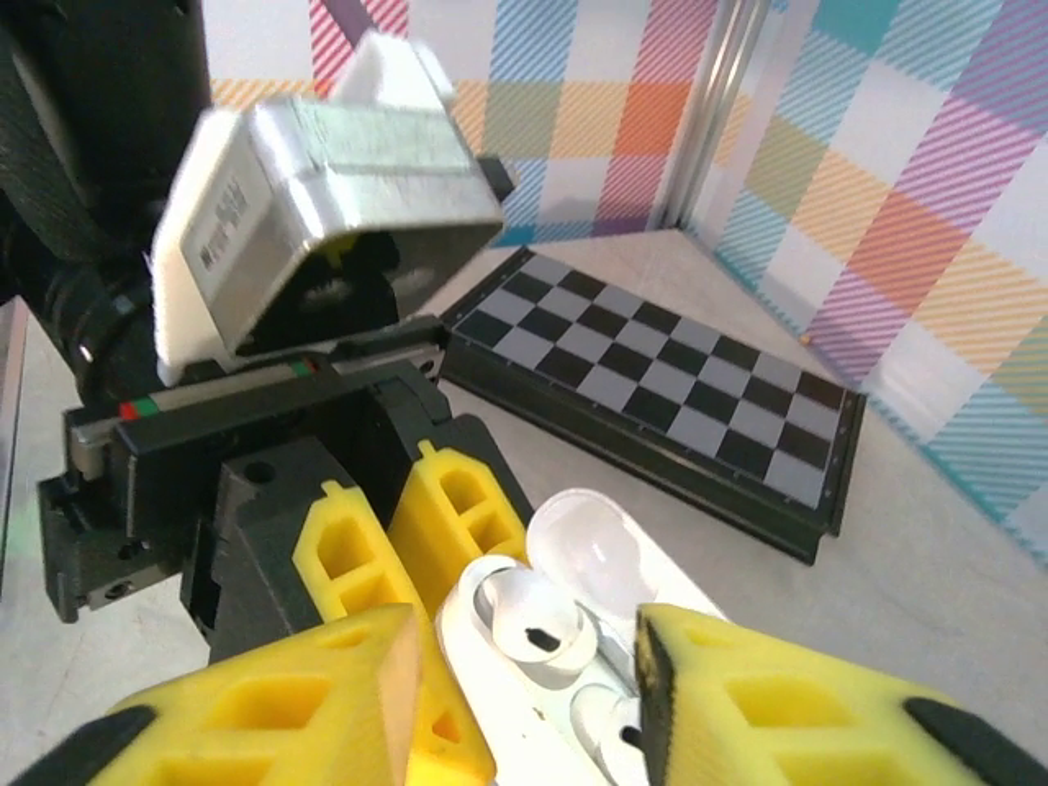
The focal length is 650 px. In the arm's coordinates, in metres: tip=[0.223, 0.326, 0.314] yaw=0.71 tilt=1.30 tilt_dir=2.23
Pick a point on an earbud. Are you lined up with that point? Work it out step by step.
Earbud: pixel (541, 629)
Spot straight below the gripper: (496, 716)
Error right in the image ~ 0.006 m
Error up in the image ~ 0.011 m
Image right, in the arm's axes = (cos(yaw), sin(yaw)) = (cos(0.71), sin(0.71)) = (0.758, 0.652)
Image up, in the arm's axes = (-sin(yaw), cos(yaw)) = (-0.652, 0.758)
Move = error right * image right + error up * image up = 0.006 * (0.758, 0.652) + 0.011 * (-0.652, 0.758) = (-0.003, 0.012) m
New position = tip + move = (0.223, 0.326) + (-0.003, 0.012) = (0.220, 0.338) m
Distance to move = sqrt((-0.003)**2 + 0.012**2) = 0.012 m
Lined up (within 0.02 m)? 0.012 < 0.02, so yes
